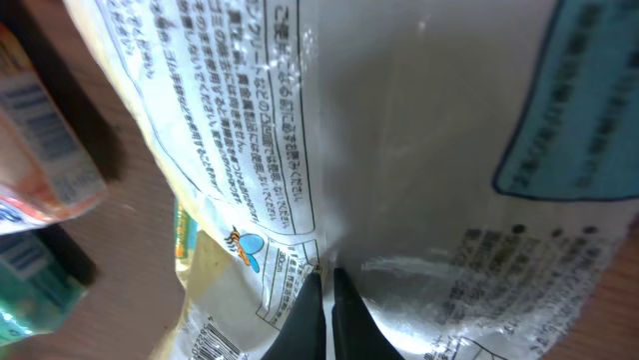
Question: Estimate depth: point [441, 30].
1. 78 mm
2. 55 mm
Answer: 1

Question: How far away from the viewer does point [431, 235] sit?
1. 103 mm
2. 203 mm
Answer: 1

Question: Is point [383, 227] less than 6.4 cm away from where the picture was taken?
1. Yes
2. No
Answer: 2

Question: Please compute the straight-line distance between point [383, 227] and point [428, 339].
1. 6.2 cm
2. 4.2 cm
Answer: 2

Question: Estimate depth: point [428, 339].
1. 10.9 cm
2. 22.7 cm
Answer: 1

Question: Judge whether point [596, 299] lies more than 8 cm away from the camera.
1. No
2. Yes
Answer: 2

